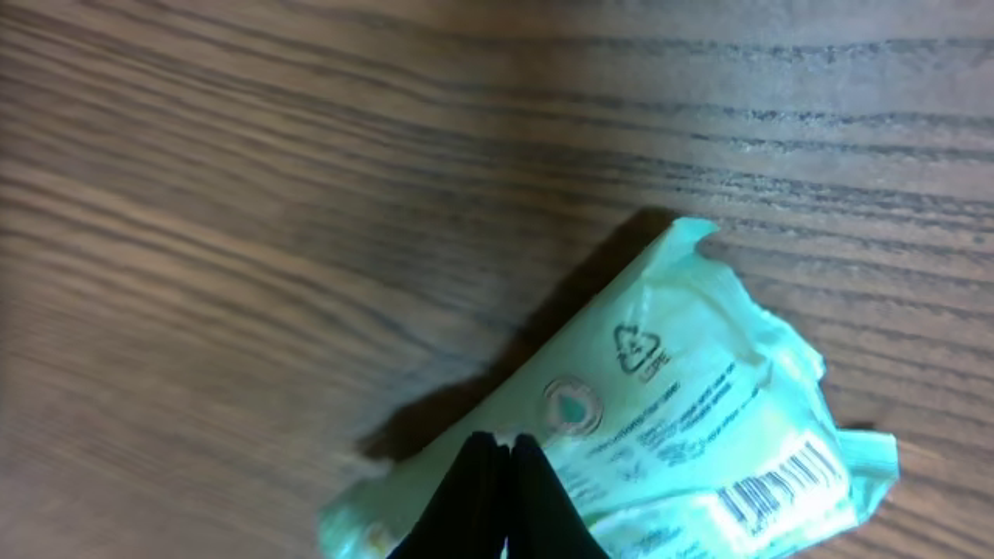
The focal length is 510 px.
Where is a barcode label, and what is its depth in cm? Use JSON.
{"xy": [757, 497], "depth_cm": 10.8}
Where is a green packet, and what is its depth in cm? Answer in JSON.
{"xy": [668, 401], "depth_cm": 9.8}
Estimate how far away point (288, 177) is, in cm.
12.7
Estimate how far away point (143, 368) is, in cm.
15.3
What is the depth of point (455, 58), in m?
0.112
